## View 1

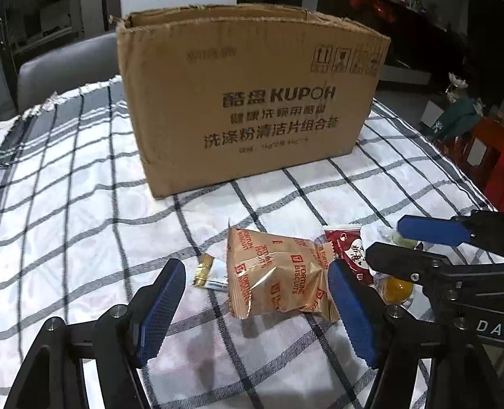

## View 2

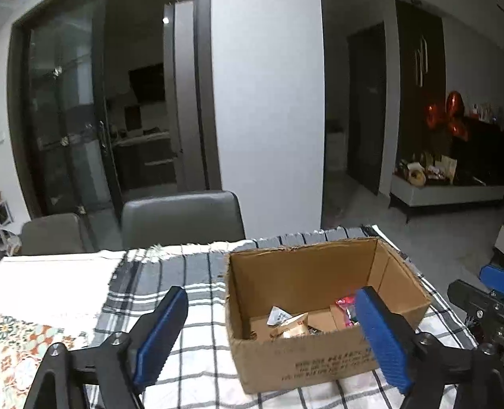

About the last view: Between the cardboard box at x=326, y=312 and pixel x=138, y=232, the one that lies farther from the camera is pixel x=138, y=232.
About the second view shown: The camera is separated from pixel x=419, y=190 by 1881 mm.
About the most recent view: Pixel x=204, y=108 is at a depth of 1215 mm.
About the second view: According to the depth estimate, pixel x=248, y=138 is 1296 mm from the camera.
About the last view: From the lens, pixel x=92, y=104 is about 1207 mm away.
